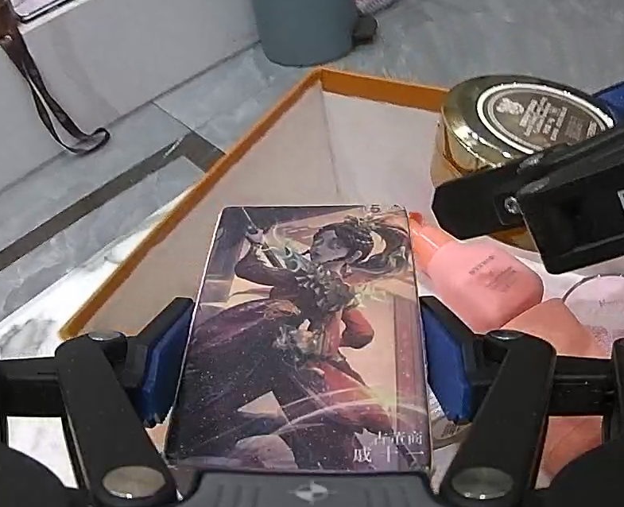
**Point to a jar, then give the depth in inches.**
<513, 129>, 7 in

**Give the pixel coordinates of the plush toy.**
plush toy not found

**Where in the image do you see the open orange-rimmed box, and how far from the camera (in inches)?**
<228, 161>, 11 in

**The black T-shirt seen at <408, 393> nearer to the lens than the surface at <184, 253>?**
not in view

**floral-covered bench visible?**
no

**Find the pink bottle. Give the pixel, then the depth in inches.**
<483, 272>, 12 in

